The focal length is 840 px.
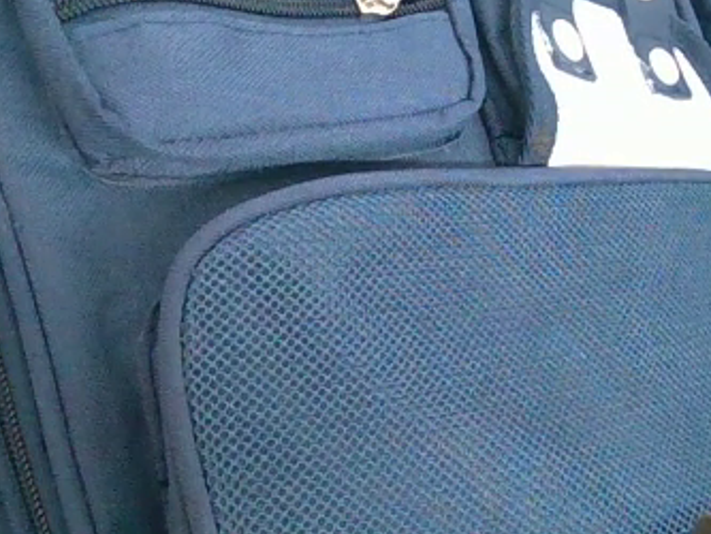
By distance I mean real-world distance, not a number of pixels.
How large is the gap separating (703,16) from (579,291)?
7.66 inches

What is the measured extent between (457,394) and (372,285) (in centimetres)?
3.1

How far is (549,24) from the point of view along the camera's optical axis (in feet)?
0.831

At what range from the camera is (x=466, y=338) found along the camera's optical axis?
193 mm

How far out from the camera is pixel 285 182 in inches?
7.67

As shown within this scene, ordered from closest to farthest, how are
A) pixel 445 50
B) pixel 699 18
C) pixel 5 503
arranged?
pixel 5 503 < pixel 445 50 < pixel 699 18

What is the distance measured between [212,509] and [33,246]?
0.209ft

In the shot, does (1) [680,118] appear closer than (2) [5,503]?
No

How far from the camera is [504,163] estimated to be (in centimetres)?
23.1

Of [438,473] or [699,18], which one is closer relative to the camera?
[438,473]

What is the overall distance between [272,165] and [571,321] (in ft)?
0.277

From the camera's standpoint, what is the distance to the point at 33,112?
0.172 m

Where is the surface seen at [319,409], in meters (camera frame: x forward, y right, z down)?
(0.167, -0.007, 0.028)

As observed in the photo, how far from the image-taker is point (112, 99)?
0.172 meters

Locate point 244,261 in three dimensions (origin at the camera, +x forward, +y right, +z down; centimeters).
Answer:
(17.0, -2.3, -0.1)

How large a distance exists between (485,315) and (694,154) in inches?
4.92

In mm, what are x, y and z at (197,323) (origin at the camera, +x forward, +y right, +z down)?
(162, -31, 11)

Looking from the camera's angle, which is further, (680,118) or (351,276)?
(680,118)

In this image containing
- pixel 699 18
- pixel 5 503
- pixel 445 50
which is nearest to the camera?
pixel 5 503

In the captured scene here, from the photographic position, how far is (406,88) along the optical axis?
213 mm

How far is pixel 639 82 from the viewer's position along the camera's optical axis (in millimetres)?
276

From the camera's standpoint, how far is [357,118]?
202 millimetres

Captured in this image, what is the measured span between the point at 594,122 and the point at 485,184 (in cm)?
5.8
